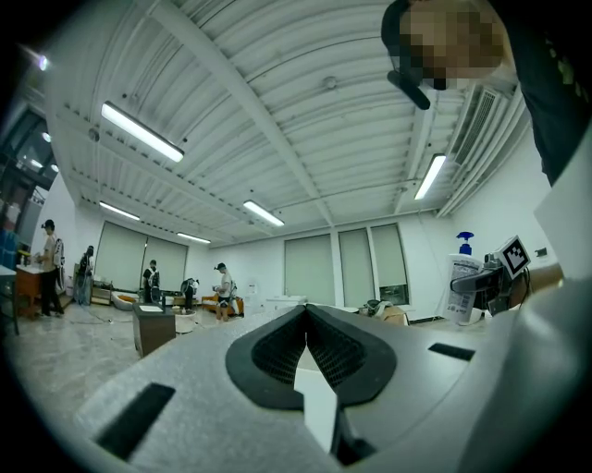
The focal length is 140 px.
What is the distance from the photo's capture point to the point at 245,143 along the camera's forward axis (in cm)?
154.3

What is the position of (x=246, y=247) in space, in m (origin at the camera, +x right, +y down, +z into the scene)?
(-1.943, 0.376, 4.873)

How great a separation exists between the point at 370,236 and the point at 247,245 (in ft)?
13.218

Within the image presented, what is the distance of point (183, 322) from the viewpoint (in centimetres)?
221.1

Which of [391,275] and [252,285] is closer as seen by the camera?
[391,275]

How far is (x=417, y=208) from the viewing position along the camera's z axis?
9.427 feet

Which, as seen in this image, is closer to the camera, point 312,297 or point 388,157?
point 388,157

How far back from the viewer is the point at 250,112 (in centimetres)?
100.7

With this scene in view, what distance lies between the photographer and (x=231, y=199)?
8.892 ft

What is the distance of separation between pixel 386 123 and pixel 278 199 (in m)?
2.224

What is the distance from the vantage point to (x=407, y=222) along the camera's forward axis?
312.6 centimetres

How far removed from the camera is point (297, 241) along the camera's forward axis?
4273 millimetres

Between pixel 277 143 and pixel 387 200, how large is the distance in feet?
8.940

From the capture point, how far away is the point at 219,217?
3476 mm

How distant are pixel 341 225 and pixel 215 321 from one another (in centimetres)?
446.8

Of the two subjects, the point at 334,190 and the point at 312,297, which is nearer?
the point at 334,190

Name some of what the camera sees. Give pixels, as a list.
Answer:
- bottle (458, 305)

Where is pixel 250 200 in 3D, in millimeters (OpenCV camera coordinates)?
(-861, -621, 2297)
